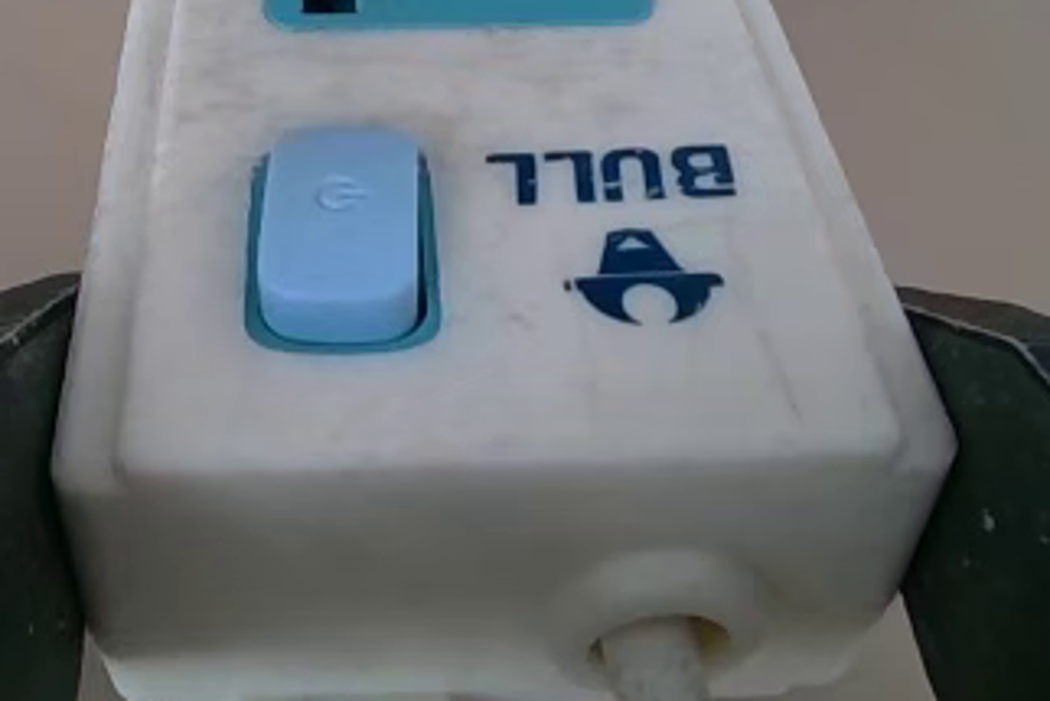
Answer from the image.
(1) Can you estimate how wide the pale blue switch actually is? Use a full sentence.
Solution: The pale blue switch is roughly 0.4 inches across.
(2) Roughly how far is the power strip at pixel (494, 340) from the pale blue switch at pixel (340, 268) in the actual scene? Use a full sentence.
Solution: Going straight from the power strip at pixel (494, 340) to the pale blue switch at pixel (340, 268) covers 0.4 inches.
